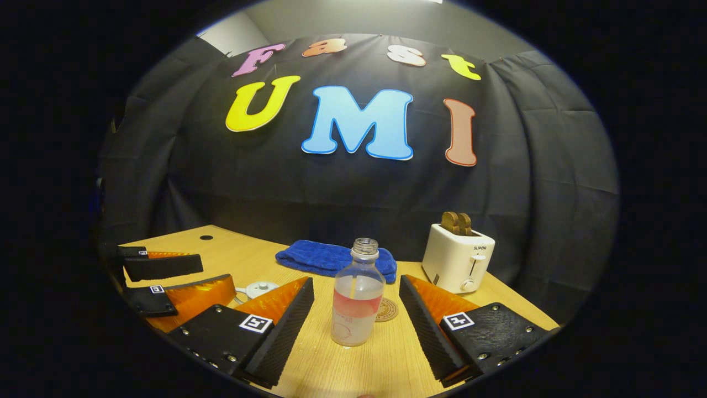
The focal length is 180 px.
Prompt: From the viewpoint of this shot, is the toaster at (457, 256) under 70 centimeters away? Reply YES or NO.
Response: YES

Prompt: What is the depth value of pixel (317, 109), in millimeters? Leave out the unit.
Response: 503

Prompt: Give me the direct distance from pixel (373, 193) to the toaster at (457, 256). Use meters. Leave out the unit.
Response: 0.307

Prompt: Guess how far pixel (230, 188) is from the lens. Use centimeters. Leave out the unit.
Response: 54.3

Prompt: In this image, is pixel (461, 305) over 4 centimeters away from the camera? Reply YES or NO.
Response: YES

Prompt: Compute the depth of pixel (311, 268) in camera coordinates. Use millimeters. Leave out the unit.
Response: 393

